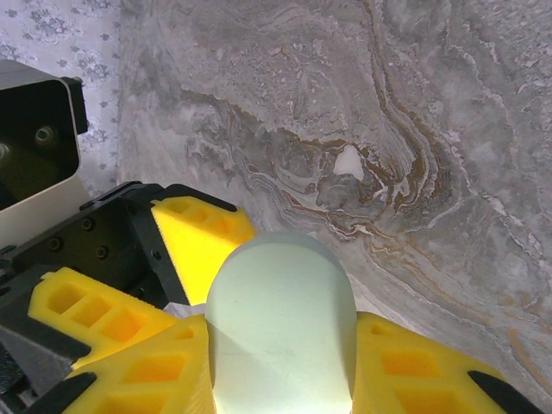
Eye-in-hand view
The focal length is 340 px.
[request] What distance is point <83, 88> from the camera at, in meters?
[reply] 0.592 m.
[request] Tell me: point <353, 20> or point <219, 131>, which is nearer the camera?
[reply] Point <353, 20>.
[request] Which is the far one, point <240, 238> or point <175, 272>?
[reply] Point <175, 272>.
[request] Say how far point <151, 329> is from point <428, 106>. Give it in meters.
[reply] 0.143 m.
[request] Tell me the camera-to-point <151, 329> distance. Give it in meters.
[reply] 0.102 m.
